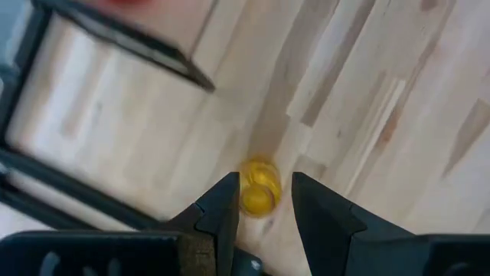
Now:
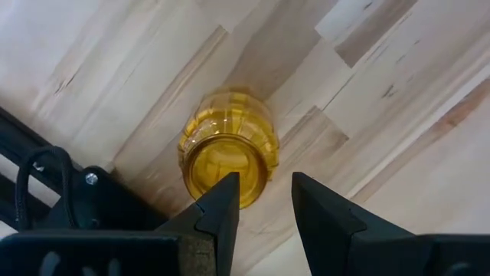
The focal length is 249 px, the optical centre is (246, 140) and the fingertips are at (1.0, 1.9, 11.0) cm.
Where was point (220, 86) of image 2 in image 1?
[243, 160]
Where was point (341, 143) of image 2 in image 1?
[324, 171]
